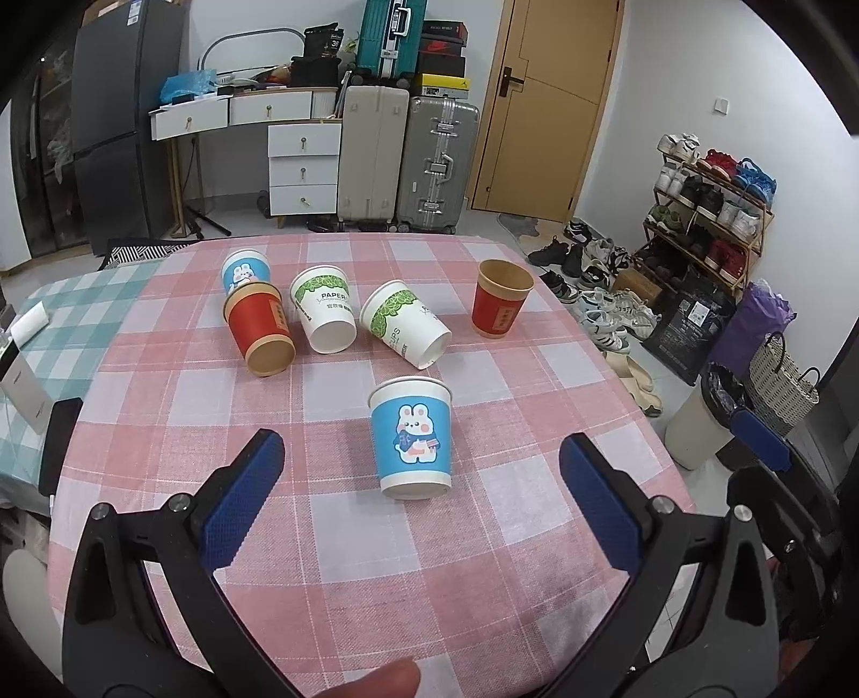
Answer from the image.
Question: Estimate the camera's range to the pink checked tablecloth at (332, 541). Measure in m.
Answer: Approximately 0.217 meters

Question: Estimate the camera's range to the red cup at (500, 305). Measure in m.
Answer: Approximately 0.392 meters

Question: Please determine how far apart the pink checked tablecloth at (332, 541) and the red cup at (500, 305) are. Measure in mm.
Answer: Approximately 313 millimeters

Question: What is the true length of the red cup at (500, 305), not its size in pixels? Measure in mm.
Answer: Approximately 103 millimeters

